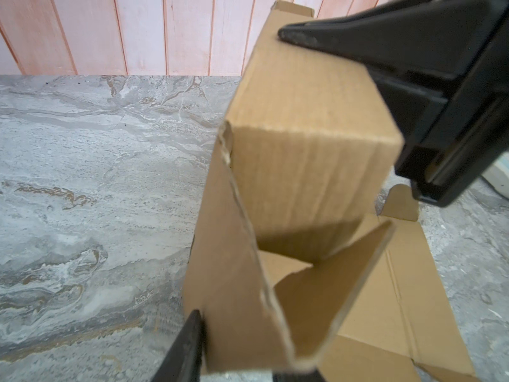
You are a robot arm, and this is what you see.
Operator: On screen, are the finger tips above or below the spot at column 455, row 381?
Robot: above
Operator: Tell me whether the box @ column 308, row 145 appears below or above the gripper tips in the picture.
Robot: above
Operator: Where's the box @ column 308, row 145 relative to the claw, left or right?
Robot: right
